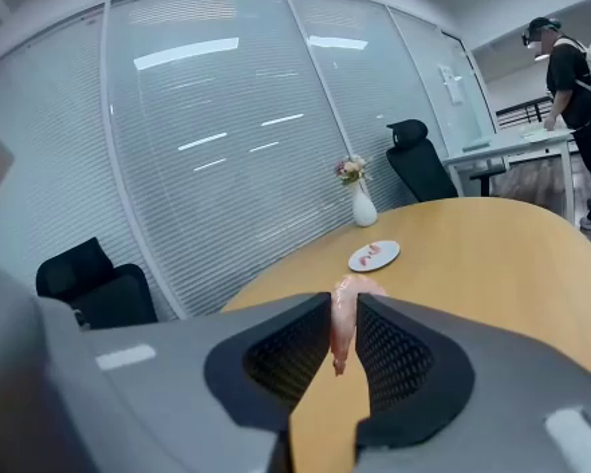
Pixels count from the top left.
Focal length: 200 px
Distance of the pale pink shrimp at column 343, row 331 from camera < 68 millimeters? Reply YES or NO.
NO
Distance of point column 389, row 240 from the lens (mm)? Digits only.
607
does point column 385, row 267 sit further than 1100 millimeters away from the lens
Reply YES or NO.
NO
what is distance between point column 196, row 153 and the pale pink shrimp at column 343, row 331
(Unit: mm) Digits only.
974
